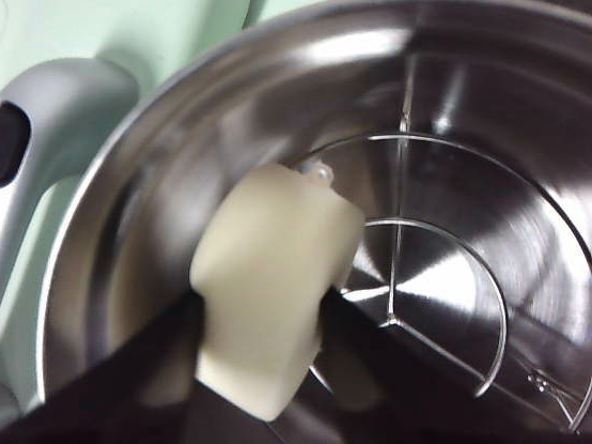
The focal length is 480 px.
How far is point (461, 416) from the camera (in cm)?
6.9
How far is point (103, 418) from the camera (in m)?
0.07
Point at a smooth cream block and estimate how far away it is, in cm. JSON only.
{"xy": [279, 241], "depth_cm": 10.8}
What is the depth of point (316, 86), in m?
0.12
